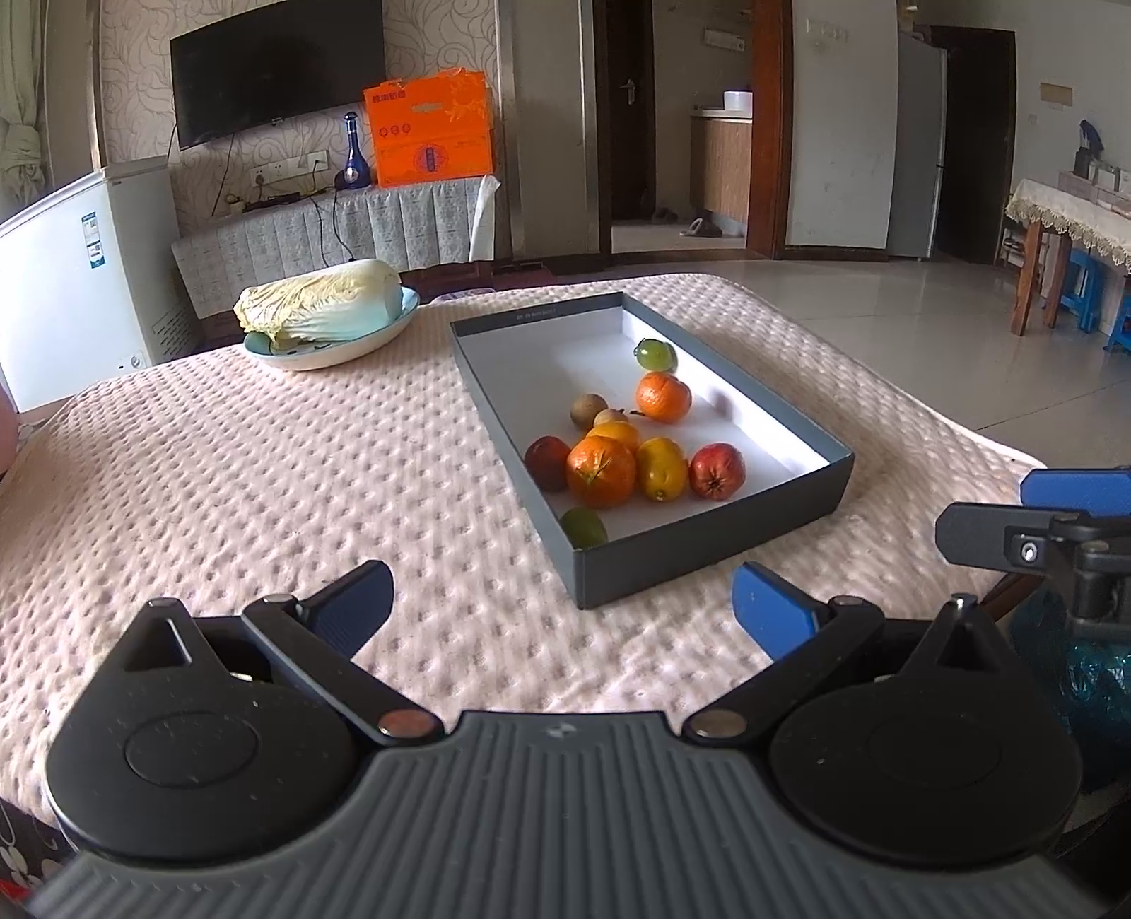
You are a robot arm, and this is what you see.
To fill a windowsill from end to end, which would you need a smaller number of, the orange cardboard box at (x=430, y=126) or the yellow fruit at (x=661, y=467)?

The orange cardboard box.

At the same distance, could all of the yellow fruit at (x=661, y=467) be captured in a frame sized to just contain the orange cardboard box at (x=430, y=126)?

Yes.

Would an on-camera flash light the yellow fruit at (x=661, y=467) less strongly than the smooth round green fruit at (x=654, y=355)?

No.

